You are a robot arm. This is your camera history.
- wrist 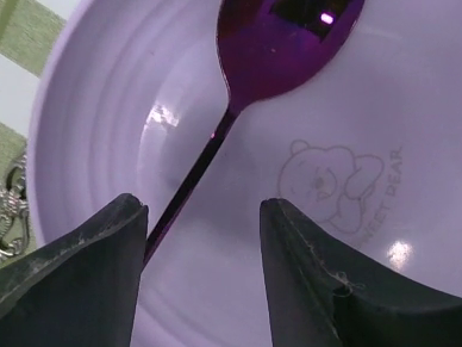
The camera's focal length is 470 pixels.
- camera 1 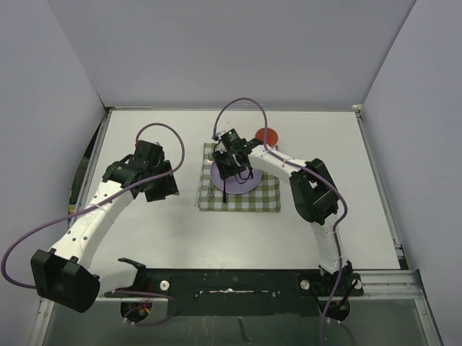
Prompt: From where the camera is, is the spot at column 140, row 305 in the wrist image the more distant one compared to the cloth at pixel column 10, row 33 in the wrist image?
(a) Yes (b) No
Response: a

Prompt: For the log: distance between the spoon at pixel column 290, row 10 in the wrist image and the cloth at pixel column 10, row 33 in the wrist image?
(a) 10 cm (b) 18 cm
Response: a

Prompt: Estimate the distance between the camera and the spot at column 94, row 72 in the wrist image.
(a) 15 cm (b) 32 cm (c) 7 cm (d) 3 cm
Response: a

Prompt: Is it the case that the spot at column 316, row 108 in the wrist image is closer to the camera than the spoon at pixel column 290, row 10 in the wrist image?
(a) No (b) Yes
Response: a

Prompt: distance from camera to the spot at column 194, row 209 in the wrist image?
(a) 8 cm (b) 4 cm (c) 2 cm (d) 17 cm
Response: d

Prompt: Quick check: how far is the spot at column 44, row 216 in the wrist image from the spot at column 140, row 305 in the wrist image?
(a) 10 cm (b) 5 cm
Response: b

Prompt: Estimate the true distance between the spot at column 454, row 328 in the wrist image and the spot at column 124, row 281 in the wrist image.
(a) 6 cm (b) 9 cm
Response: b

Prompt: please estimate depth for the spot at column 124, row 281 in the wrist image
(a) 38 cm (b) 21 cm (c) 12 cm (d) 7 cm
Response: c

